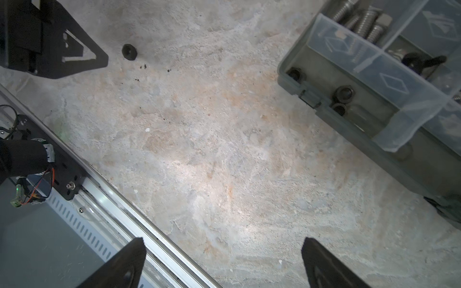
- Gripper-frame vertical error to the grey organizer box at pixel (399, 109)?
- up 0.044m
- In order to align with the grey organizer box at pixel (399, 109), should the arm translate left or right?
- right
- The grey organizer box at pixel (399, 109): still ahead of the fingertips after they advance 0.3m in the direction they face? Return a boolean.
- false
